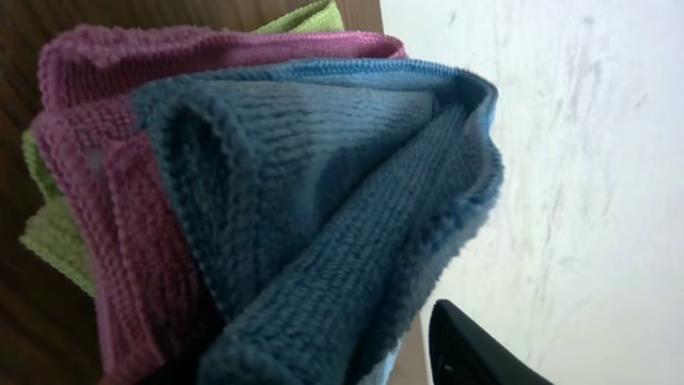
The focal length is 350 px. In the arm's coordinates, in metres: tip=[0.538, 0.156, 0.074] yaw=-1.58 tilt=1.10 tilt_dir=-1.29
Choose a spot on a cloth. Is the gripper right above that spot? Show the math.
Cloth: pixel (58, 246)
Where the gripper would land: (149, 258)
Gap right in the picture ≈ -0.033 m
Gap up in the picture ≈ 0.018 m
Picture right, in the arm's axes = (cos(yaw), sin(yaw)) = (cos(-1.58), sin(-1.58)) = (-0.009, -1.000)
Picture up, in the arm's axes = (-sin(yaw), cos(yaw)) = (1.000, -0.009)
Move = gap right × picture right + gap up × picture up = -0.033 × (-0.009, -1.000) + 0.018 × (1.000, -0.009) = (0.018, 0.033) m
Goal = tip + move = (0.538, 0.156) + (0.018, 0.033) = (0.556, 0.189) m
Distance to move = √(0.018² + 0.033²) = 0.038 m
Lined up (within 0.02 m)? 0.038 ≥ 0.02, so no
